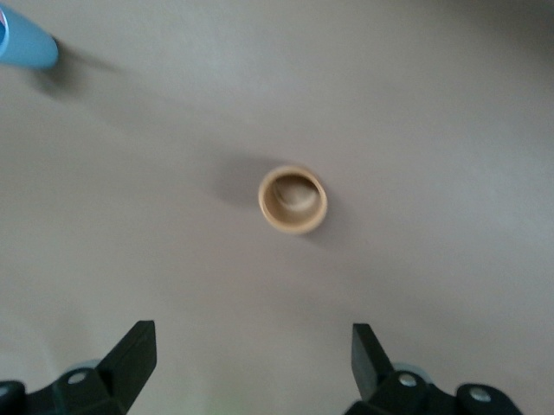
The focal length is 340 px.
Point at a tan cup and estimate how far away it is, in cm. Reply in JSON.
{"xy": [291, 194], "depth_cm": 52.1}
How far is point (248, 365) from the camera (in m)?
0.604
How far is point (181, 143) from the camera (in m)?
0.533
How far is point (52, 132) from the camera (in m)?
0.542
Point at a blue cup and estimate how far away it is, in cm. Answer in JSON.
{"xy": [28, 47], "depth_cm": 45.6}
